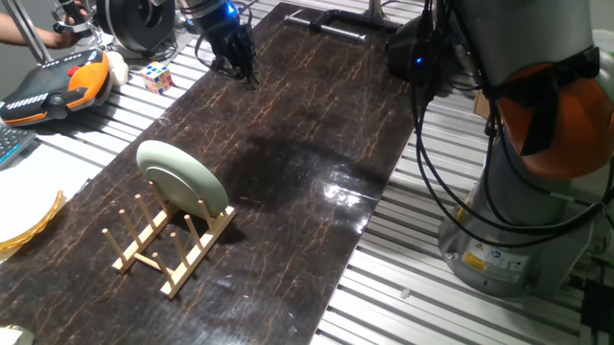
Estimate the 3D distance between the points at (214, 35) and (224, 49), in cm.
3.1
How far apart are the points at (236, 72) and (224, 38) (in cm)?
6.0
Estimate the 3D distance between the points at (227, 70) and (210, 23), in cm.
8.1
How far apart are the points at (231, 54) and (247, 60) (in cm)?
4.7
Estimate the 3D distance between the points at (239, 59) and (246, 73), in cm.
3.3
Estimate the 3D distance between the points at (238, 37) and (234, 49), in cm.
2.7
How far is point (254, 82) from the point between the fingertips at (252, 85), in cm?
0.7
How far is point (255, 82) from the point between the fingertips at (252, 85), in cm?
0.8
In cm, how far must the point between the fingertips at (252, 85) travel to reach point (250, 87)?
1.8
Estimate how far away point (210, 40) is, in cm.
72.9
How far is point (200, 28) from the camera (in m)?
0.717
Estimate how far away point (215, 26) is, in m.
0.708
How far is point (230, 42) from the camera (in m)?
0.750
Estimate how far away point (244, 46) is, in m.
0.781
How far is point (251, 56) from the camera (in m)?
0.812
